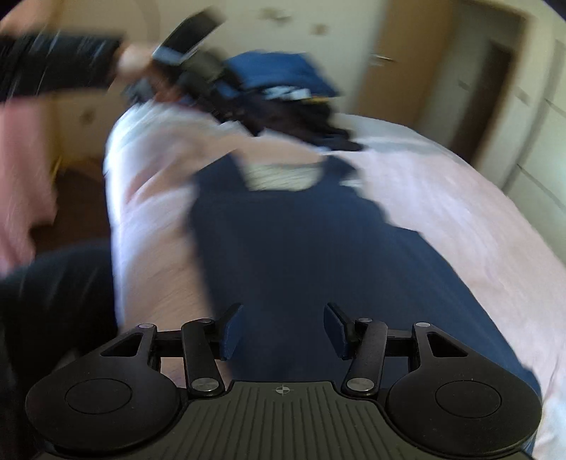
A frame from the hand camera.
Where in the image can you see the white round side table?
can't see any white round side table

I'd like to know the distance between the spot at pixel (459, 205) and the spot at pixel (254, 34). [cm]
137.3 centimetres

From this vantage point, how far off is the bed near (442, 198), in cm?
63.0 centimetres

In this image, which is closer: the spot at pixel (478, 195) or the spot at pixel (343, 330)?
the spot at pixel (343, 330)

